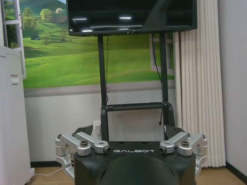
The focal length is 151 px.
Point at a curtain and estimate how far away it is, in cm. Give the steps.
Pixel: (198, 77)
Endpoints: (174, 85), (221, 83)
Span in the image = sqrt((221 - 174)**2 + (85 - 83)**2) = 47 px
Actual span ~ 36.6 cm
Depth = focal length * actual span / span in the image = 151 * 36.6 / 47 = 117.6 cm
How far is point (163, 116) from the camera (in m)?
1.299
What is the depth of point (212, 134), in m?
1.231
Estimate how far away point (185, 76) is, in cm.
121.0
